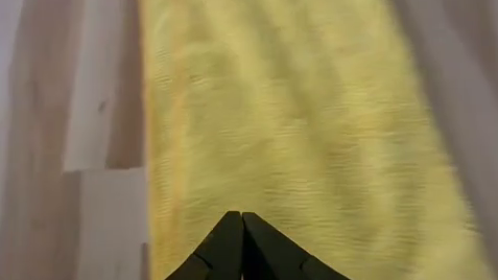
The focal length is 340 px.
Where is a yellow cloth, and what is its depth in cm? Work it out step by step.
Location: (298, 115)
Endpoints: (147, 137), (441, 137)
Size in the image = 441 - 147 = 294 px
Actual size: about 16.2 cm
Distance from the camera = focal length * actual size / size in the image = 340 * 16.2 / 294 = 18.7 cm
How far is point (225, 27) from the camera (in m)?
0.217
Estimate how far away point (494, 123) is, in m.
0.182
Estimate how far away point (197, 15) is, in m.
0.221
